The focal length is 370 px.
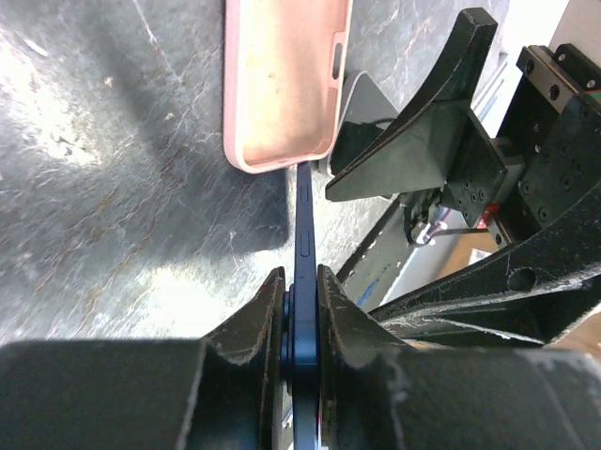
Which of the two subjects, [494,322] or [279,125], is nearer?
[494,322]

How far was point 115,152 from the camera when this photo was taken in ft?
0.434

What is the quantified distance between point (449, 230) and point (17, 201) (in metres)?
0.605

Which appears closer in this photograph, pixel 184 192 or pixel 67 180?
pixel 67 180

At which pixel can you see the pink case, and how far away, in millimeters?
(283, 76), 185 millimeters

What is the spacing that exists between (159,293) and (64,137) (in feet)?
0.265

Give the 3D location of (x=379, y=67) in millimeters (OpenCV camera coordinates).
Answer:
(55, -118, 272)

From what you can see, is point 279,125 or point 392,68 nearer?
point 279,125

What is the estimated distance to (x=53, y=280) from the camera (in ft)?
0.423

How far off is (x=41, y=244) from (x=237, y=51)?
0.106m

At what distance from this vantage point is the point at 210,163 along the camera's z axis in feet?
0.560

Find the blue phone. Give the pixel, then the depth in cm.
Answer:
[307,211], 16.0 cm

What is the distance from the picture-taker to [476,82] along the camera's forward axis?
17.9cm

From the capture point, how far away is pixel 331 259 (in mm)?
312

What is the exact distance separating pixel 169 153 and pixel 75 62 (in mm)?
46

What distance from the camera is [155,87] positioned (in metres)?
0.137

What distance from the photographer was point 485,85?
55.6cm

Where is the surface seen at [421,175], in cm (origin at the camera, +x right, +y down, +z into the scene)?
(7.0, -3.1, 22.4)

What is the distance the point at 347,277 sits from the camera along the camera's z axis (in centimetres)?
35.0
